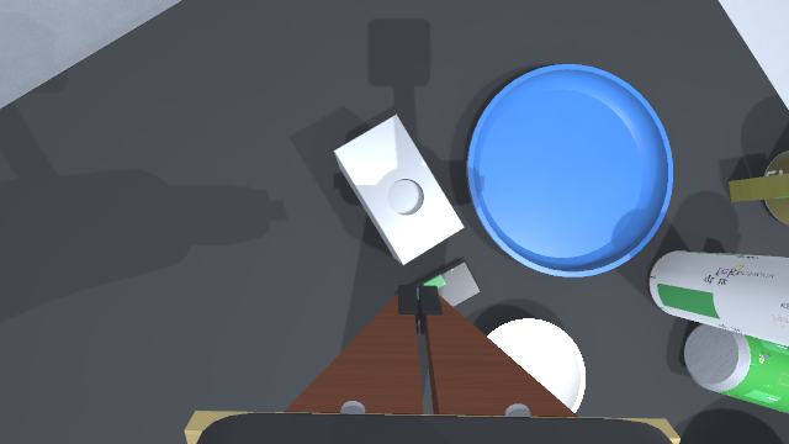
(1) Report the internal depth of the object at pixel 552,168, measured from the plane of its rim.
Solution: ~16mm
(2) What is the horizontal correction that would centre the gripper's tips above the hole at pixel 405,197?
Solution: ~44mm
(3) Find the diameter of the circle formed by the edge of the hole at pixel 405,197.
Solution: ~22mm
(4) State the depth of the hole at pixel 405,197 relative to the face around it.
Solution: ~5mm
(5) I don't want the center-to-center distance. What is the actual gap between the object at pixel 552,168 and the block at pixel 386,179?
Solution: ~25mm
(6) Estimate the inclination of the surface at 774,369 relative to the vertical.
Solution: ~83°
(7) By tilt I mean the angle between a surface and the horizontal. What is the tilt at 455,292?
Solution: ~0°
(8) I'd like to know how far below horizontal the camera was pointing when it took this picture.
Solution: ~85°
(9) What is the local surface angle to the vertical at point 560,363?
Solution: ~39°
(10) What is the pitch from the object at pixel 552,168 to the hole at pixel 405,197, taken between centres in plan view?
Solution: ~135mm
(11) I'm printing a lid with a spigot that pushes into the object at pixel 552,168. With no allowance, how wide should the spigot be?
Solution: ~154mm
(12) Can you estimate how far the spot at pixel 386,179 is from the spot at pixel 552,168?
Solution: ~152mm
